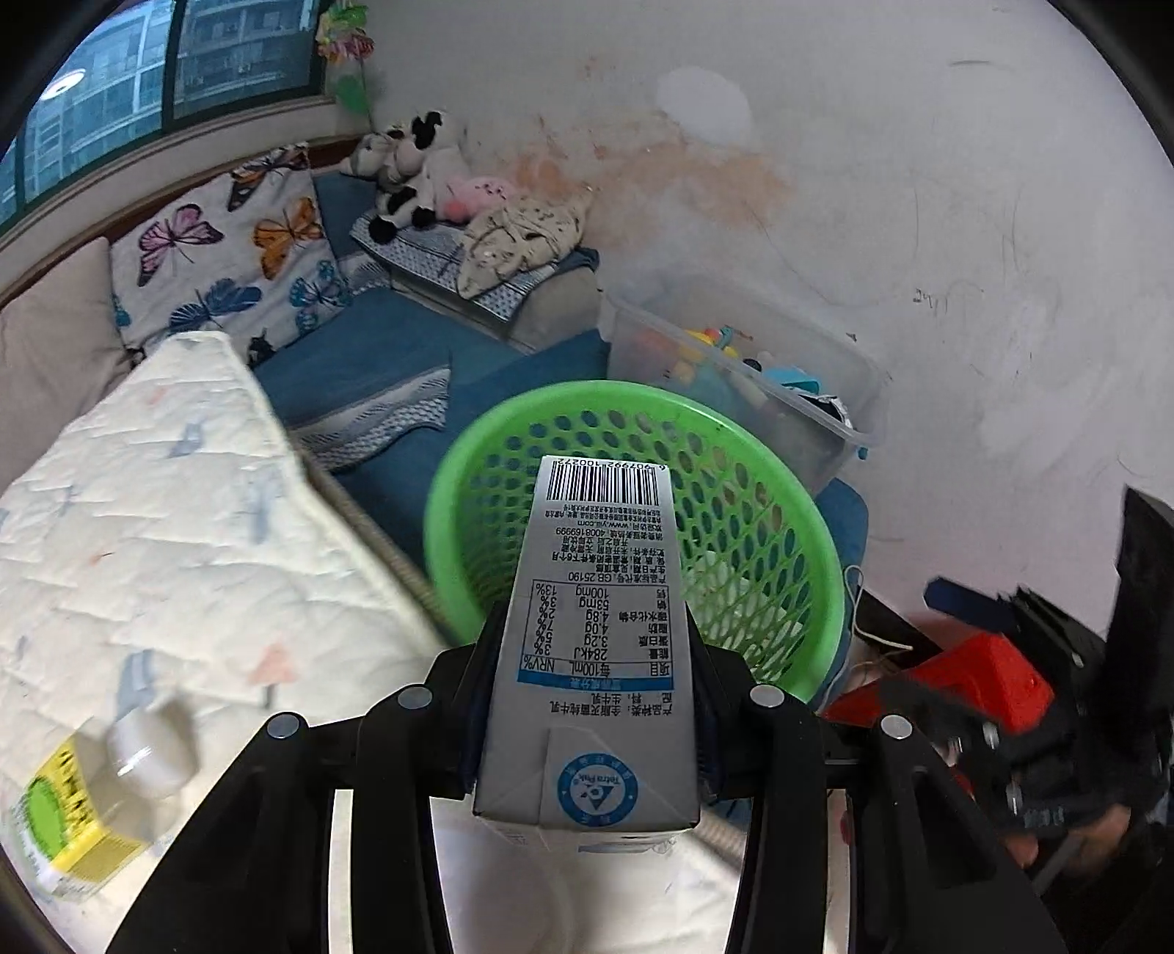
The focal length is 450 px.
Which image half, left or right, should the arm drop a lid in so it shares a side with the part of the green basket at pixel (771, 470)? right
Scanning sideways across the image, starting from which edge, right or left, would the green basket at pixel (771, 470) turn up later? left
